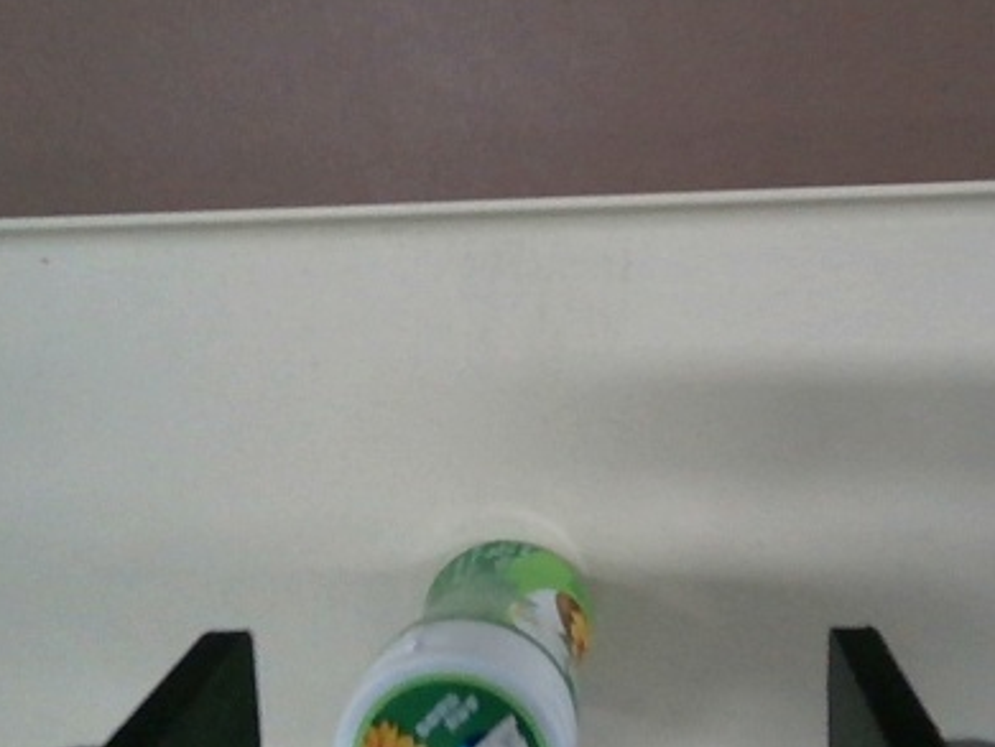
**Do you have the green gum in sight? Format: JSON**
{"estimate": true}

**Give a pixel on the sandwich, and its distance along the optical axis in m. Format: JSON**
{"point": null, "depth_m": null}

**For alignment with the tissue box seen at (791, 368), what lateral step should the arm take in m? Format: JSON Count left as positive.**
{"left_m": null}

